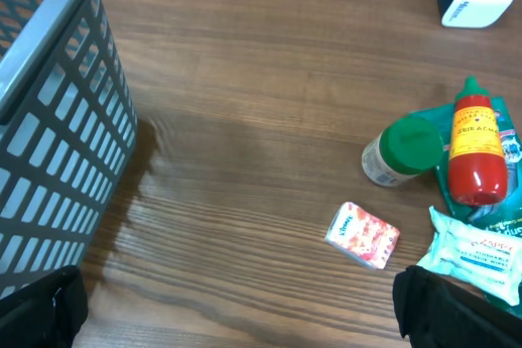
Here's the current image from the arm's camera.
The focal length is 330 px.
### Drawing a vertical divider line midway between the glossy red bottle at pixel <478, 172> and the red packet at pixel <361, 235>, which side of it is the red packet at pixel <361, 235> on, left or right?
Options: left | right
left

### One person says the red packet at pixel <361, 235> is left of the glossy red bottle at pixel <478, 172> in the camera view; another says right. Which word did the mistaken person use: right or left?
Options: right | left
right

